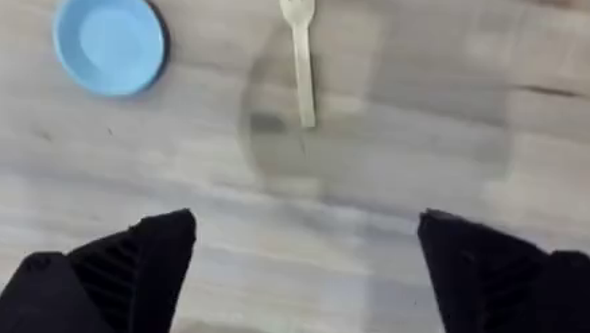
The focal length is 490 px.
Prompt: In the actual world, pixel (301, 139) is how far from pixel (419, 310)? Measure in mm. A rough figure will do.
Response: 185 mm

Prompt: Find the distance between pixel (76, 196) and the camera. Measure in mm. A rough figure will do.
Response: 403 mm

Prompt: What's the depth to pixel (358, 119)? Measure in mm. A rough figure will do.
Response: 378 mm

